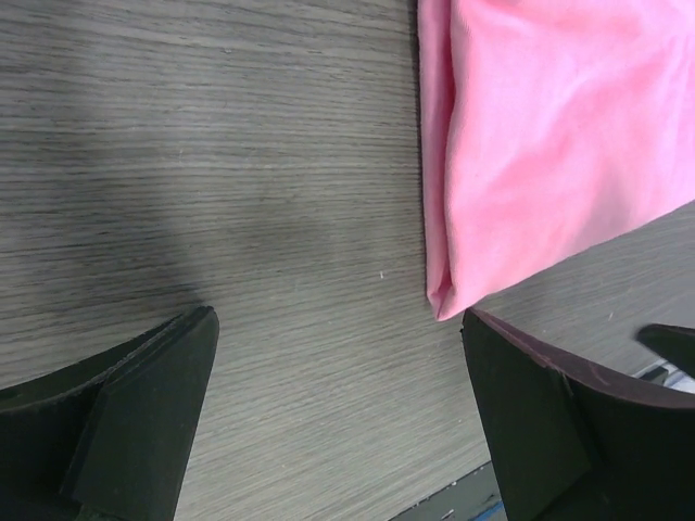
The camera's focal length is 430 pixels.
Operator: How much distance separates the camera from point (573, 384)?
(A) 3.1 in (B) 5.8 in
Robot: A
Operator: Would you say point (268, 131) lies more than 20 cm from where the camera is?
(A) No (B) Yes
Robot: A
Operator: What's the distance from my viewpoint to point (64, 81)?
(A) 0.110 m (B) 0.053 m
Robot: A
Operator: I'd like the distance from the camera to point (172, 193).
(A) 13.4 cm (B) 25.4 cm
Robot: A
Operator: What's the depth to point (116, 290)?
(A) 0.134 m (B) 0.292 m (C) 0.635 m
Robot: A
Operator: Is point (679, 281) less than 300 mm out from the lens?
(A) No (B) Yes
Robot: A
